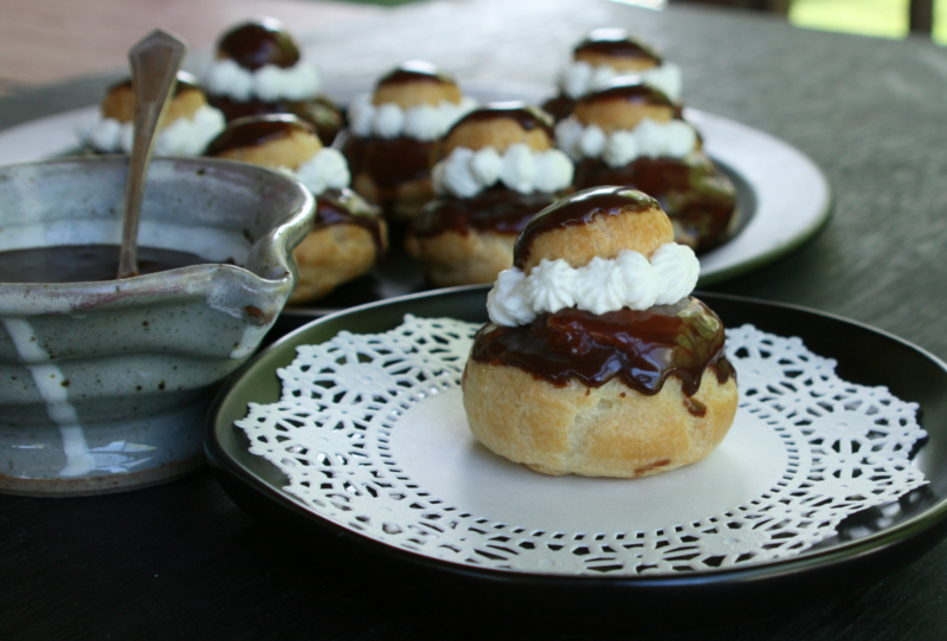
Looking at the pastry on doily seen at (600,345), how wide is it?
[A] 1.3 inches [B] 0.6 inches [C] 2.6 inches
[C]
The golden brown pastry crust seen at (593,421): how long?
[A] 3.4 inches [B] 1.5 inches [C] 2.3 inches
[C]
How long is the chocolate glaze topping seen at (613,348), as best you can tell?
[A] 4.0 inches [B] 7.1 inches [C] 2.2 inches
[C]
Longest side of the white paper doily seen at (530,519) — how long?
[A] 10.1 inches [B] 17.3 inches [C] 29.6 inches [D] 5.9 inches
[D]
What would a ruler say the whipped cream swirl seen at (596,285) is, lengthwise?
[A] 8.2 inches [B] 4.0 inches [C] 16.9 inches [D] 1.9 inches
[D]
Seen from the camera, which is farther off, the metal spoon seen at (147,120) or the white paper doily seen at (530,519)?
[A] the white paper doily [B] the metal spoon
[B]
